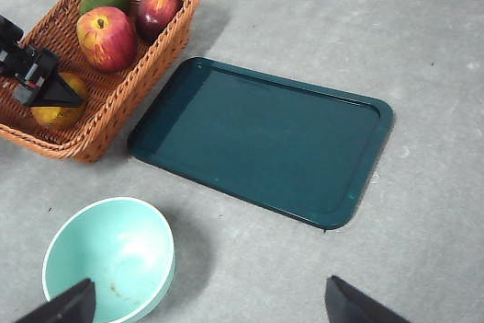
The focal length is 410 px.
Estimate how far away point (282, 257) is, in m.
0.389
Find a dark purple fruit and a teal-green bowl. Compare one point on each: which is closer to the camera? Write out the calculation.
Dark purple fruit: at (158, 8), depth ≈ 50.2 cm
Teal-green bowl: at (110, 259), depth ≈ 42.0 cm
Depths: 42.0 < 50.2
Closer: teal-green bowl
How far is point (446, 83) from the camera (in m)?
0.450
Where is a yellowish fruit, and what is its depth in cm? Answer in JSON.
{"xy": [60, 109], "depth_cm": 48.5}
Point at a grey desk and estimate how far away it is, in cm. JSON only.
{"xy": [294, 275], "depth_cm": 37.8}
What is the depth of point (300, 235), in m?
0.396
